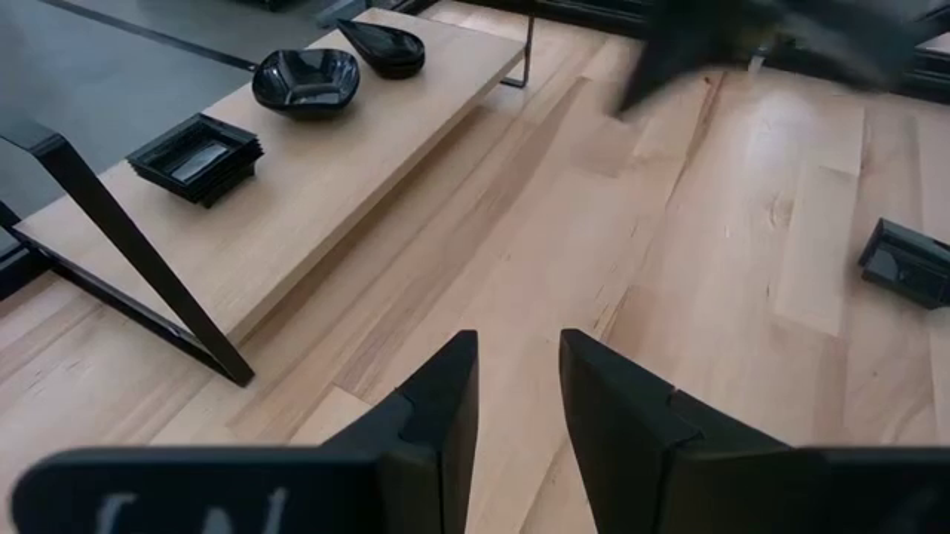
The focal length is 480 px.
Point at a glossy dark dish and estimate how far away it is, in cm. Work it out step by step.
Location: (305, 83)
Edges: (253, 83), (358, 83)
Size in the image = 358 - 253 = 105 px
Real size ≈ 8.7 cm
Depth = focal length * real size / size in the image = 480 * 8.7 / 105 = 39.8 cm
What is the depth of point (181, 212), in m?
0.331
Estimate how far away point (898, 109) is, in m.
0.488
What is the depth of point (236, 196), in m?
0.342
